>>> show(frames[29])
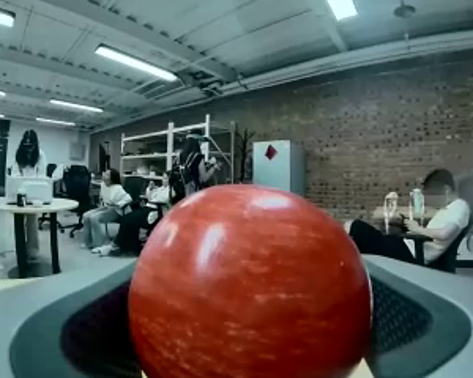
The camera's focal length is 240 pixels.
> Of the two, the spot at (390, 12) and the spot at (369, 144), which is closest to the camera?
That would be the spot at (390, 12).
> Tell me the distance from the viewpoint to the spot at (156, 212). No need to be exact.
About 3.0 m from the camera.
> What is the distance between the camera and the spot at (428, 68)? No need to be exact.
2.1 m, roughly.
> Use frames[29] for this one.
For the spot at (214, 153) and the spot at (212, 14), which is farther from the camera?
I'd go with the spot at (214, 153).
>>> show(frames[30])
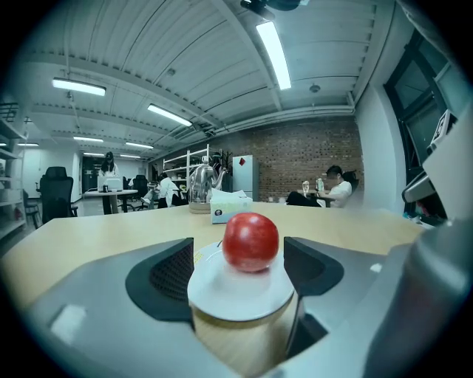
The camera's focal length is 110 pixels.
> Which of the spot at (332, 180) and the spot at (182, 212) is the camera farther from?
The spot at (332, 180) is deeper.
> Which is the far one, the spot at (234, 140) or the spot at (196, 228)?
The spot at (234, 140) is farther.
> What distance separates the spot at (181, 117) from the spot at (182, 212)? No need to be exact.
Best guess: 2.8 m.
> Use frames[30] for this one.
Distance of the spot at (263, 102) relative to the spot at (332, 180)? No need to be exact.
~2.3 m
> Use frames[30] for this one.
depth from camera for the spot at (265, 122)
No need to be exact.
Looks like 2.7 m.
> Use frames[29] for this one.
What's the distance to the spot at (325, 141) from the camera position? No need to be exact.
3.0 m.
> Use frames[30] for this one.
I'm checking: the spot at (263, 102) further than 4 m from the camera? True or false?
false
